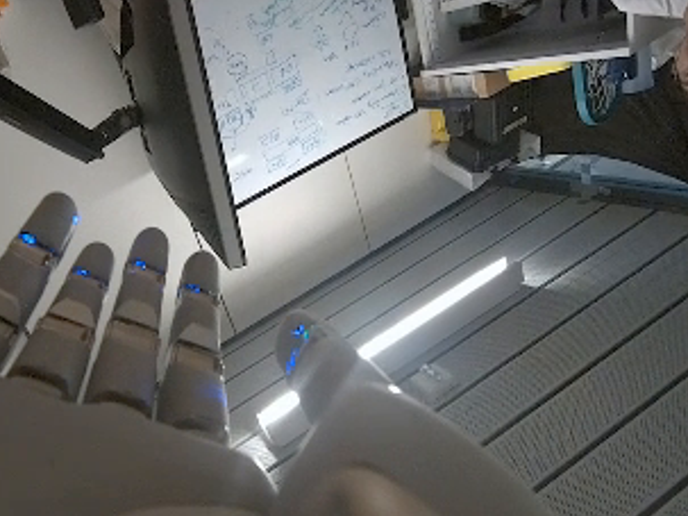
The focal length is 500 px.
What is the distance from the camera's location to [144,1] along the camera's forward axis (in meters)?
0.584

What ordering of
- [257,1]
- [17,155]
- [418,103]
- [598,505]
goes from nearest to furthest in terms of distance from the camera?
[598,505], [17,155], [257,1], [418,103]

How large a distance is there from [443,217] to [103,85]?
1.893m

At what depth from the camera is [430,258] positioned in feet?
8.840

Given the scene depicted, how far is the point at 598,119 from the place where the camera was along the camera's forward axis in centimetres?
226.4

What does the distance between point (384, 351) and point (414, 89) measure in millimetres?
1213

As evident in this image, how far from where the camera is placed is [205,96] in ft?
1.828

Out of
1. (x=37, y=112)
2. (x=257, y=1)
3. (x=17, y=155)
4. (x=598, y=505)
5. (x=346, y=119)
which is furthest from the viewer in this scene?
(x=346, y=119)

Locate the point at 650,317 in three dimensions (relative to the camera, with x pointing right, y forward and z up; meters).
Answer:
(1.024, 2.081, -0.199)

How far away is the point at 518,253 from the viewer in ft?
8.410

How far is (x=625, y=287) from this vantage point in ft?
7.297

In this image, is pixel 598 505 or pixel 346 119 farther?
pixel 346 119

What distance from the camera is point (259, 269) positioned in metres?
2.475

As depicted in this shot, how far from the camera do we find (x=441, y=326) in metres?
2.173

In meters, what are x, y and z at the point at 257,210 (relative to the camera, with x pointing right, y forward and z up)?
(-0.422, 2.393, 0.211)

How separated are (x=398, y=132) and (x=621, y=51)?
103.2cm

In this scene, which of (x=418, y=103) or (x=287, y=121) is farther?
(x=418, y=103)

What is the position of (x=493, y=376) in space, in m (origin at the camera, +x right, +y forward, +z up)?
(0.505, 1.975, -0.395)

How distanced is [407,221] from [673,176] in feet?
3.554

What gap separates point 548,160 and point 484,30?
0.779m

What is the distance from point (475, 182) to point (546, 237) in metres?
0.417

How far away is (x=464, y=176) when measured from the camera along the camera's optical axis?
9.163ft

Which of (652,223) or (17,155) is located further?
(652,223)
